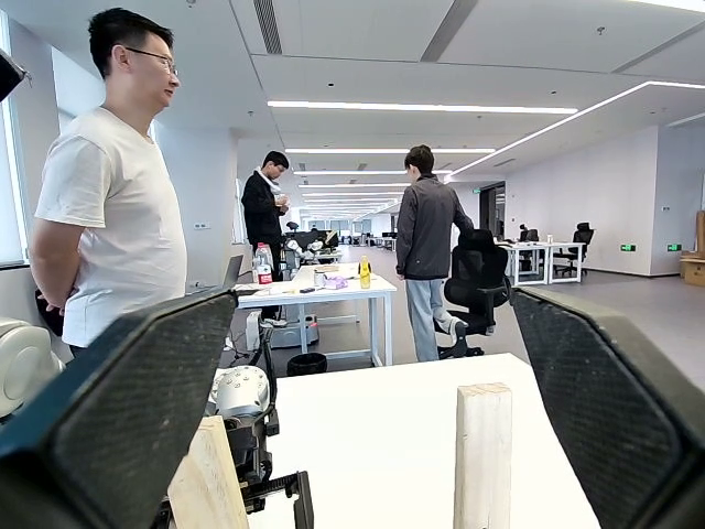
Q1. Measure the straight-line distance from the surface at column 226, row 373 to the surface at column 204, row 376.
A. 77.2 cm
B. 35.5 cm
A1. B

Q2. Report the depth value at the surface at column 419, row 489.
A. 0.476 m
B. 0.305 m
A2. A

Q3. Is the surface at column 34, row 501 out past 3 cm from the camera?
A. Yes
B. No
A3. A

